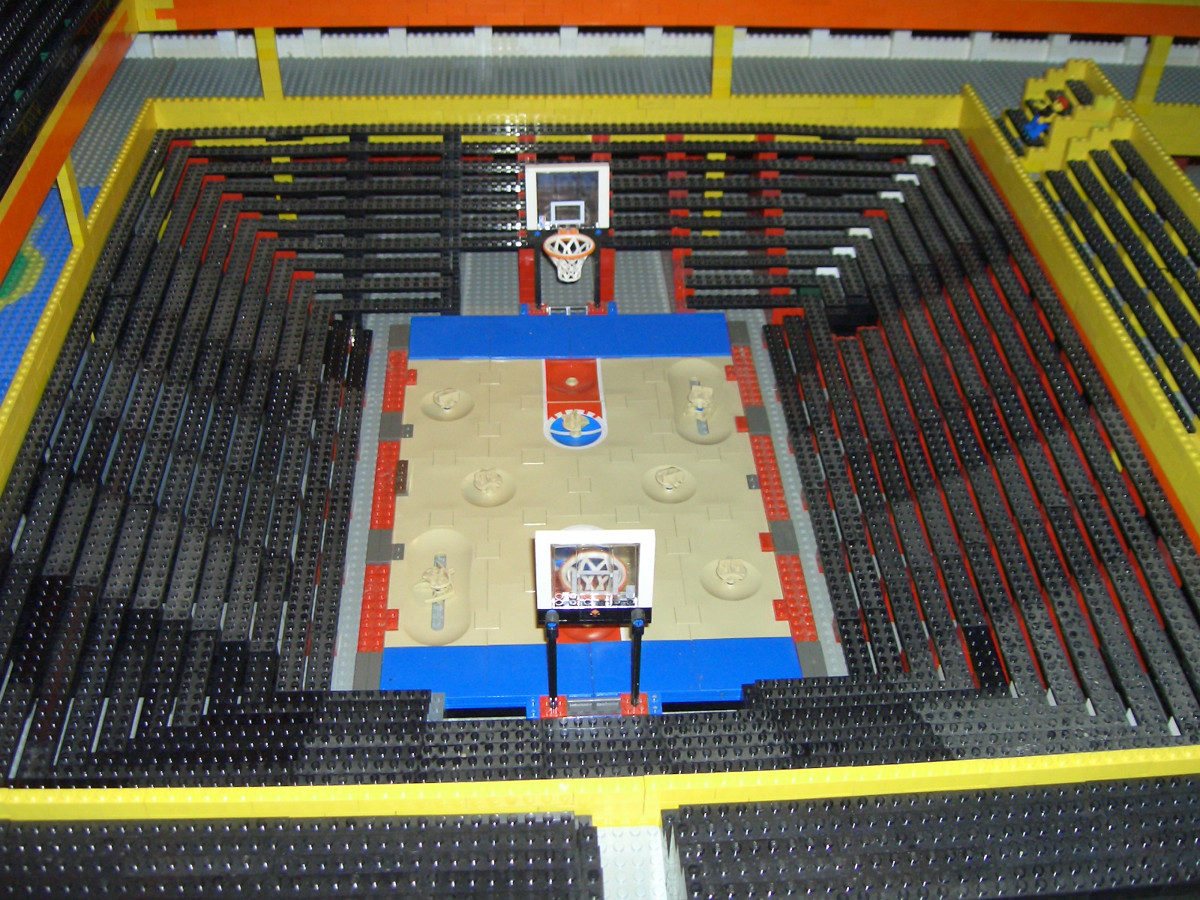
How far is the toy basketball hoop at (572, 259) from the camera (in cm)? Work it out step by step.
Edge pixels: (584, 234), (560, 281)
Real span ≈ 4.1 cm
Span in the image = √((584 − 560)² + (281 − 234)²) = 53 px
Focal length ≈ 1350 px
Distance = focal length × real span ÷ span in the image = 1350 × 4.1 ÷ 53 = 104.4 cm
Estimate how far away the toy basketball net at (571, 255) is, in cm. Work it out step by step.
Edge pixels: (583, 234), (559, 281)
Real span ≈ 4.1 cm
Span in the image = √((583 − 559)² + (281 − 234)²) = 53 px
Distance = focal length × real span ÷ span in the image = 1350 × 4.1 ÷ 53 = 104.4 cm
